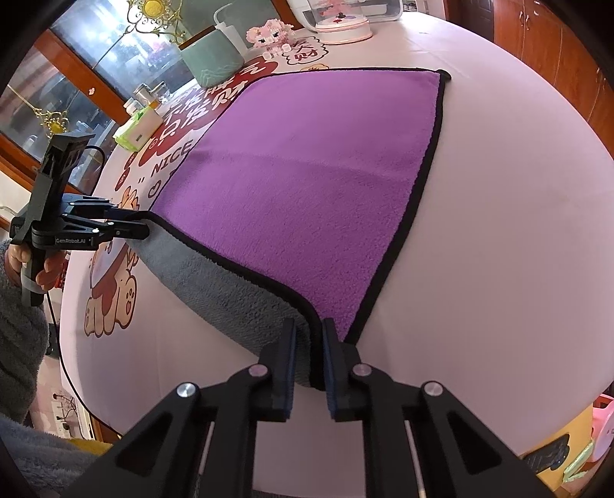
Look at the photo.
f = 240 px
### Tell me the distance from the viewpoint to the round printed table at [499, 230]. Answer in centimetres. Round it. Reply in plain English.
I'd estimate 12 cm.

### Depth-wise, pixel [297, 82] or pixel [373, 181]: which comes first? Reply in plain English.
Pixel [373, 181] is nearer.

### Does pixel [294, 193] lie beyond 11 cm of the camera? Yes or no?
Yes.

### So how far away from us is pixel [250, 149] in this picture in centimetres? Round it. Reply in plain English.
That's 22 cm.

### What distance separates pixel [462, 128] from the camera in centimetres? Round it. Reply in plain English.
It's roughly 15 cm from the lens.

